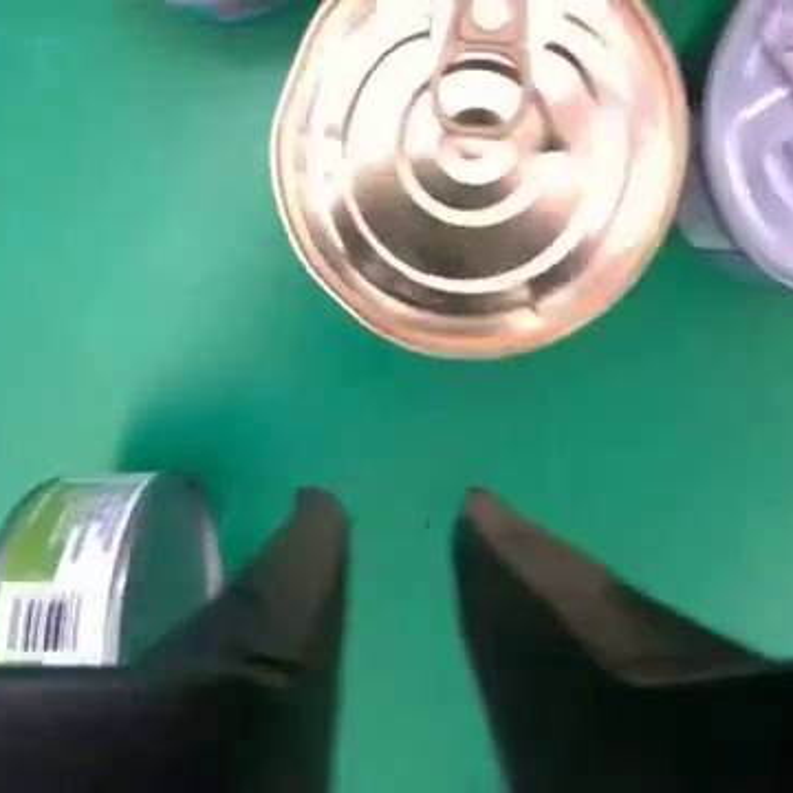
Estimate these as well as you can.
### Poking the green-labelled tin at (95,576) so it moves away from the image's vertical centre line: left or right side?
right

### Pulling the green-labelled tin at (95,576) toward the side edge of the photo it's farthest from: right or left?
right

